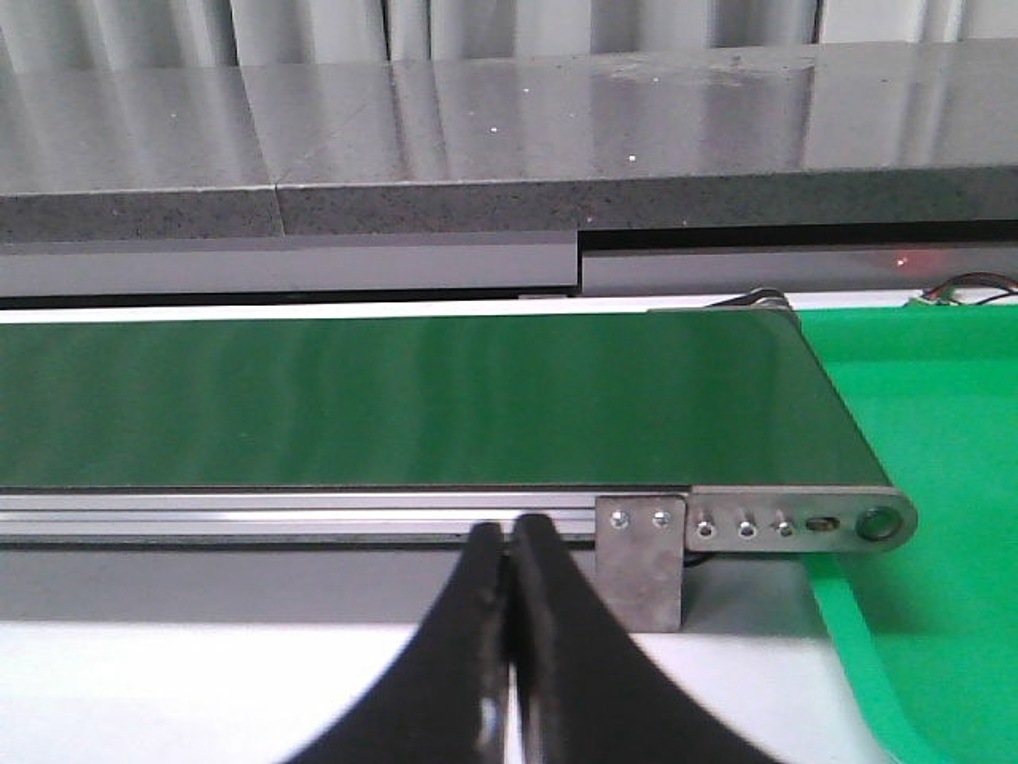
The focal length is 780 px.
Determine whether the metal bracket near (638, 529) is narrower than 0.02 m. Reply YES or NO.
NO.
